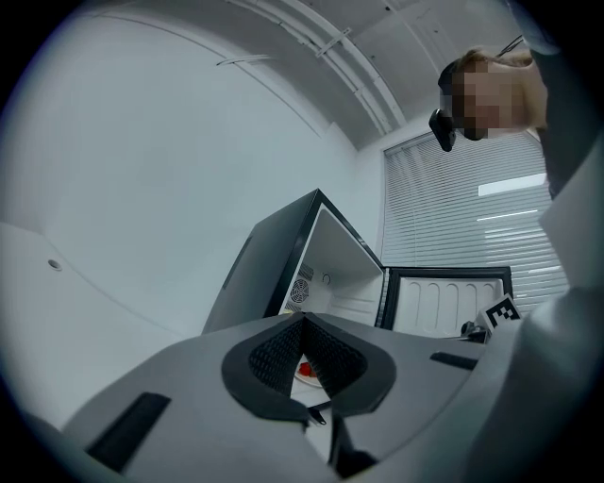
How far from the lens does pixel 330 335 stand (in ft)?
0.243

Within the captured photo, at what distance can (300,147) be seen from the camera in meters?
0.778

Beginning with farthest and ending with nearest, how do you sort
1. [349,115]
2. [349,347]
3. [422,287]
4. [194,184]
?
[349,115] > [194,184] > [422,287] > [349,347]

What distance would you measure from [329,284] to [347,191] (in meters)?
0.745

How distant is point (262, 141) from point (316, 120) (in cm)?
68.5

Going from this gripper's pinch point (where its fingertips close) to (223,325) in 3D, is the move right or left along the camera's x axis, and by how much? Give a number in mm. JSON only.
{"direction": "left", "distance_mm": 182}

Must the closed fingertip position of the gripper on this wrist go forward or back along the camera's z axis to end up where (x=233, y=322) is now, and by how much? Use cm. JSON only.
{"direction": "forward", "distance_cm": 13.1}

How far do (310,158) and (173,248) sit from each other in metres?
0.857

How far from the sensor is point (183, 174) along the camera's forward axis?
0.394 meters

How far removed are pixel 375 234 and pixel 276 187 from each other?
556 millimetres

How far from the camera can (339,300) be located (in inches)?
21.26

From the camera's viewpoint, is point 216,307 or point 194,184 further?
point 194,184

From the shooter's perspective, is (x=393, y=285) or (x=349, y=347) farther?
(x=393, y=285)

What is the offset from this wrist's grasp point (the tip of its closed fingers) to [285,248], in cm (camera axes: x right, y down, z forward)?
(-3.6, -4.4, 13.5)

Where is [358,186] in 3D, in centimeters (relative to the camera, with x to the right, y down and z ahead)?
(44.0, -44.4, 102.8)

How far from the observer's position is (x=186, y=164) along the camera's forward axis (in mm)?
399

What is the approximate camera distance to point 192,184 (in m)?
0.415

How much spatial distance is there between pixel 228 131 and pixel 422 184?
3.438 feet

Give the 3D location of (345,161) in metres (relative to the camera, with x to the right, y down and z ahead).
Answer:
(0.377, -0.695, 1.093)

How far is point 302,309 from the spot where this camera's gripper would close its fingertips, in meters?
0.417

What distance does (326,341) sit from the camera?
78 millimetres

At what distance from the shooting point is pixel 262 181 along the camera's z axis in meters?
0.591

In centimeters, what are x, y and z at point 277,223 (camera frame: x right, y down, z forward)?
(-5.9, -5.0, 34.9)

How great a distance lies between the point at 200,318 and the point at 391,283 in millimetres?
648

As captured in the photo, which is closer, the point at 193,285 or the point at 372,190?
the point at 193,285

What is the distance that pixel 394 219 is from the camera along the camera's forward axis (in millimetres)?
681

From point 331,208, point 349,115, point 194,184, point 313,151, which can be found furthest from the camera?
point 349,115
